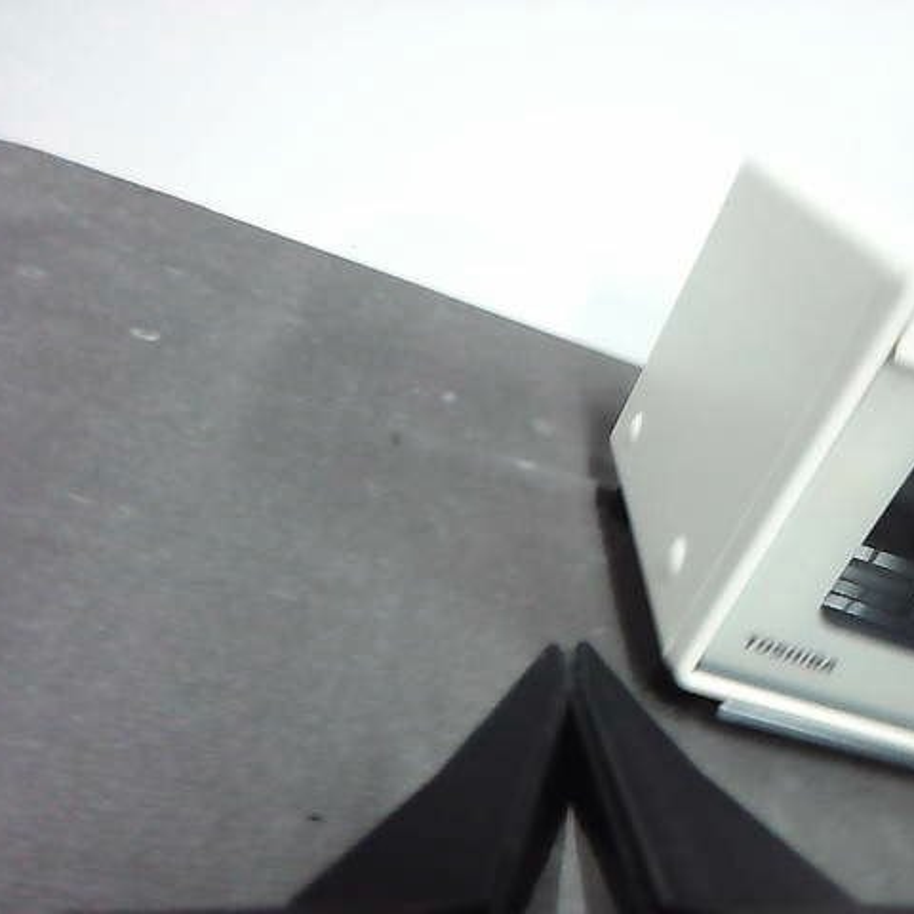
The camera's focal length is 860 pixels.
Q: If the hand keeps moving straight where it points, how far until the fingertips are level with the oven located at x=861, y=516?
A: 18.3 centimeters.
